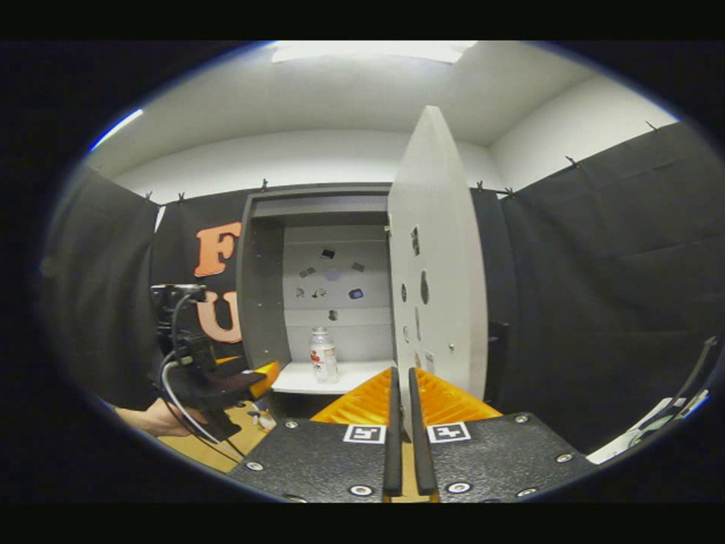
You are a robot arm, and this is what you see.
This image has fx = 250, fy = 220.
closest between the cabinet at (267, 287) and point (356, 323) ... the cabinet at (267, 287)
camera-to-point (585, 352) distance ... 0.679 metres
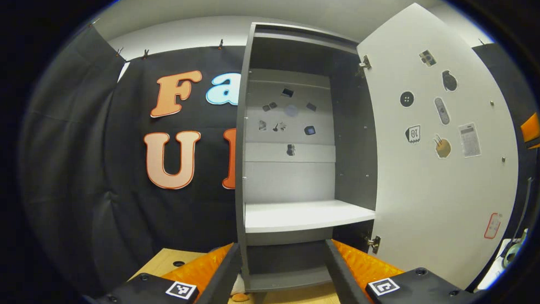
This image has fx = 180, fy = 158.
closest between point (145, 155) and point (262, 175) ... point (262, 175)
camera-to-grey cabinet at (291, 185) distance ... 0.647 metres
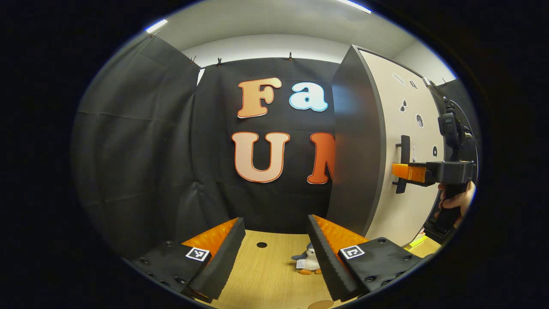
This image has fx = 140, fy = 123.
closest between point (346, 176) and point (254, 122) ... point (346, 176)
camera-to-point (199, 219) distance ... 0.701 metres
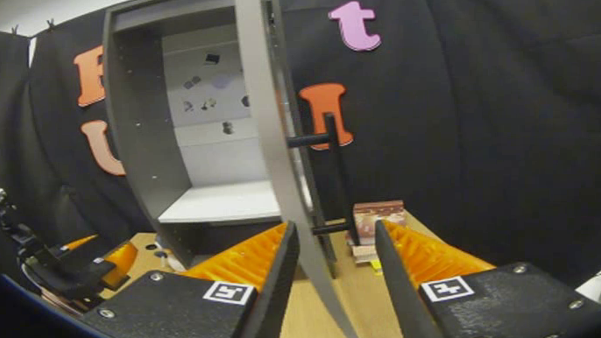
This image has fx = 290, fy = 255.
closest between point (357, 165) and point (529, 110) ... point (529, 110)
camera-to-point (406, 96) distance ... 1.096 metres
